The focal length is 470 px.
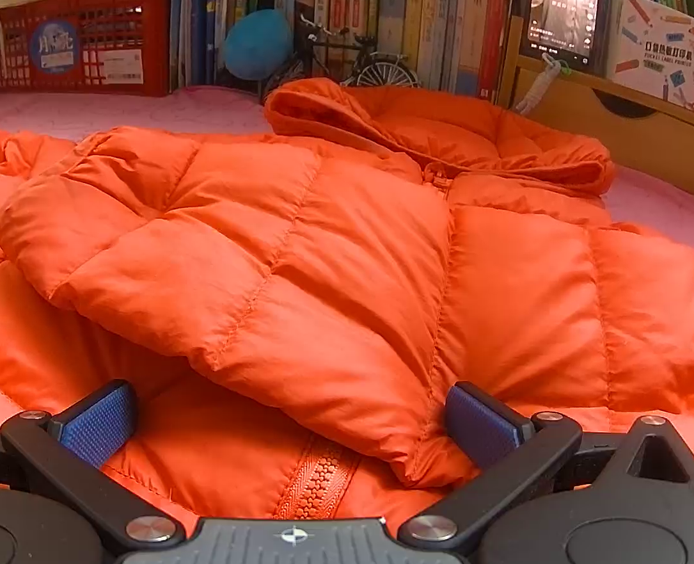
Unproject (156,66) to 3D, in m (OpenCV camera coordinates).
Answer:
(-0.208, -0.242, 0.469)

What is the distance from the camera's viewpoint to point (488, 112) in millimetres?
400

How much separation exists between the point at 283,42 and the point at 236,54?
0.160 feet

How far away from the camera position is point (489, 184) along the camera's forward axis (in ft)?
0.841

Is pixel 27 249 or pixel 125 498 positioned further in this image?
pixel 27 249

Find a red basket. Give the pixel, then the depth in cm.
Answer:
(72, 39), 47.2 cm

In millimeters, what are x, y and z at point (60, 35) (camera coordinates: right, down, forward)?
(-355, -315, 471)

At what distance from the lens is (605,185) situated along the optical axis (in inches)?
10.83

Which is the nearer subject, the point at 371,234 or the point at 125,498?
the point at 125,498

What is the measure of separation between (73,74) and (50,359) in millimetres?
528

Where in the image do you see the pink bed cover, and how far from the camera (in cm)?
(79,112), 42.9 cm

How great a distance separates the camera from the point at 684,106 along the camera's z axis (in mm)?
370

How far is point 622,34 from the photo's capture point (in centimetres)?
35.6

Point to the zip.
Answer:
[315,481]

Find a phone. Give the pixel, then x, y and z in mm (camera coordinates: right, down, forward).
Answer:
(565,0), at (225, -273, 381)

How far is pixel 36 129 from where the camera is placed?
38.2 cm

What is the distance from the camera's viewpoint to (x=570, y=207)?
0.245 m

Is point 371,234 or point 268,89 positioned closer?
point 371,234

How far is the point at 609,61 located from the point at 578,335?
0.370 m

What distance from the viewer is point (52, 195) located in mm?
161

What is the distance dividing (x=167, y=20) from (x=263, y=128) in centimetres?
20.0
